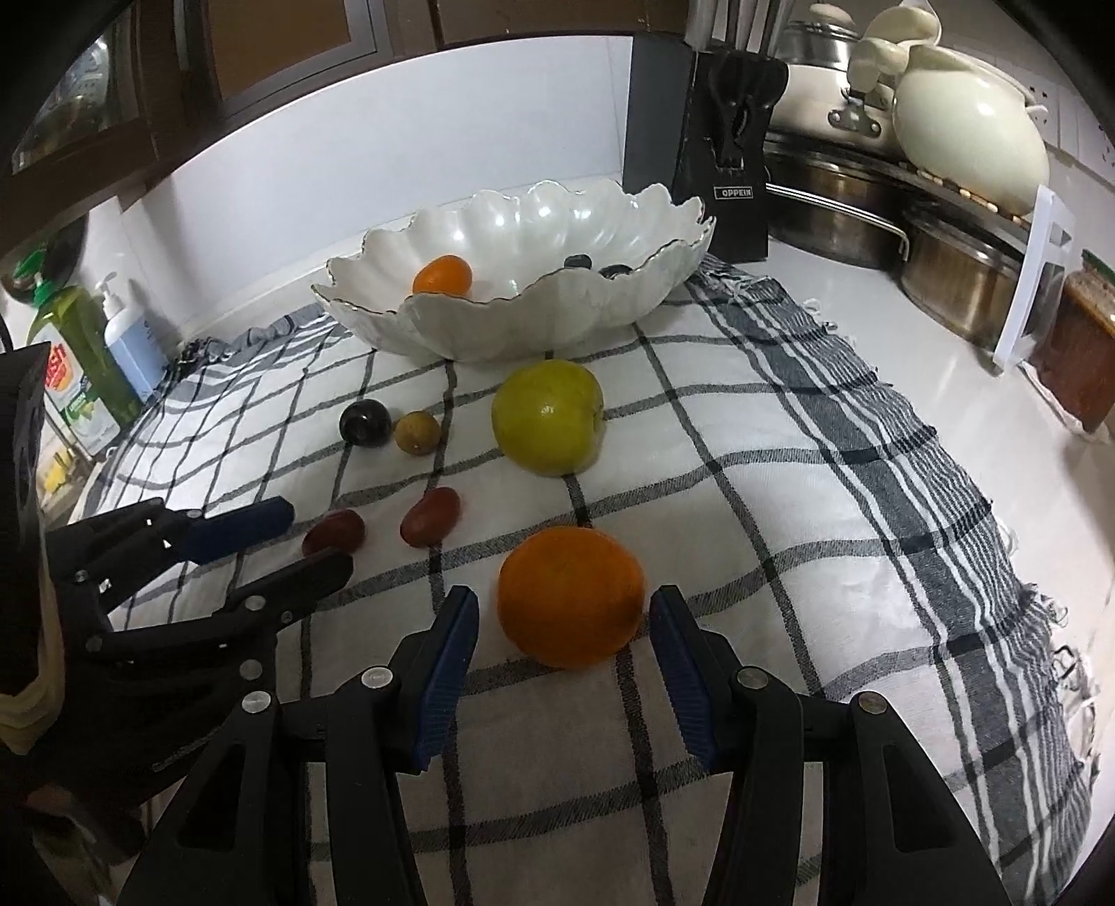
I'd like to know which is nearer the camera: the white scalloped bowl near 529,313 or the knife block near 729,140.
the white scalloped bowl
Determine the physical width of the green apple near 548,416. Measure in cm. No need to be exact. Spell it out.
five centimetres
